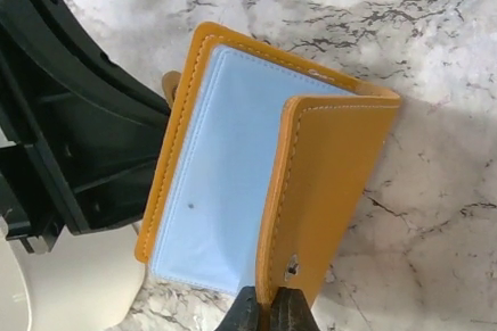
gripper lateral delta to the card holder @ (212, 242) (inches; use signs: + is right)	-0.8
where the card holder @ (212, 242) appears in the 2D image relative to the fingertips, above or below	above
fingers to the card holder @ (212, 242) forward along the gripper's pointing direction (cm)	2.2
